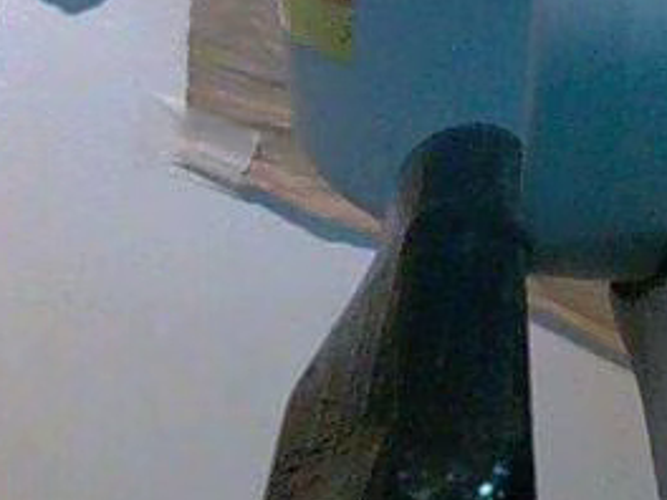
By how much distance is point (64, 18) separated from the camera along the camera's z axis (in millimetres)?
546

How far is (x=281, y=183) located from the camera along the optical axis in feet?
1.64

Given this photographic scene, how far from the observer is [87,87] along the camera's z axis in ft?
1.82

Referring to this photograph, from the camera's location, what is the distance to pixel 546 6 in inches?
2.69

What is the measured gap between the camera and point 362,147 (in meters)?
0.13

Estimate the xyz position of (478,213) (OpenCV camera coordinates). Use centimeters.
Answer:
(1.1, -0.3, 8.0)

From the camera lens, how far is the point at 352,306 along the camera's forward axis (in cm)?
7.7

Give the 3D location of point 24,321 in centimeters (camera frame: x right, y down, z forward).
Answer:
(-18.6, 4.1, 67.0)

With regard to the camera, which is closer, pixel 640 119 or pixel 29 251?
pixel 640 119

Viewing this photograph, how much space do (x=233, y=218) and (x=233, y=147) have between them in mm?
44

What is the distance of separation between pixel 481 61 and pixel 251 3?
14.49 inches

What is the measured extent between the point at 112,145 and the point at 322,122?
1.464ft

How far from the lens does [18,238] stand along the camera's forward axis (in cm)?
64.0

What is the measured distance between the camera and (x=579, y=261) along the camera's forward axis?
0.265 feet

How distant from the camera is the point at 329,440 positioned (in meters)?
0.07

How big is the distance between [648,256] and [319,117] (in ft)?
0.21

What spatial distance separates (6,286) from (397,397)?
0.63 meters

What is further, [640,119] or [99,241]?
[99,241]

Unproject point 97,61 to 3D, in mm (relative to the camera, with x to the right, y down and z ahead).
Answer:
(-122, -99, 544)

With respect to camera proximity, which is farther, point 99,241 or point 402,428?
point 99,241

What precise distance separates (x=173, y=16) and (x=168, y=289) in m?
0.16
